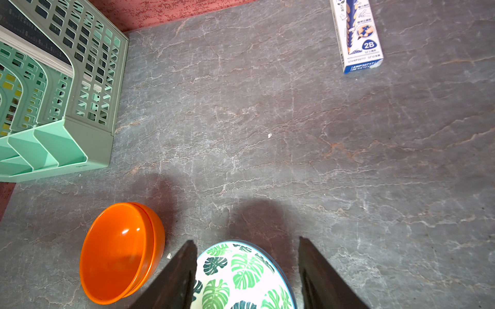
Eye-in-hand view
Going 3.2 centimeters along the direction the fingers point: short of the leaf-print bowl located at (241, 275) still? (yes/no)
yes

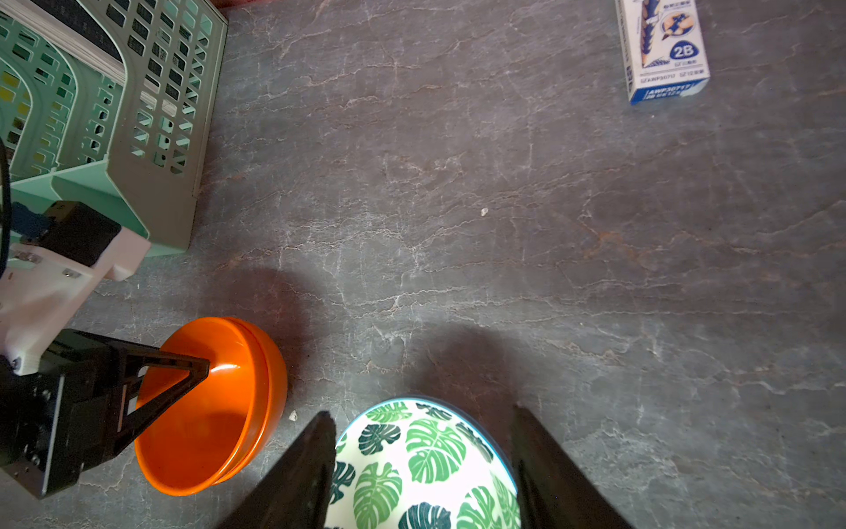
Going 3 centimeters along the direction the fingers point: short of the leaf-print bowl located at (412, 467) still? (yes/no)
yes

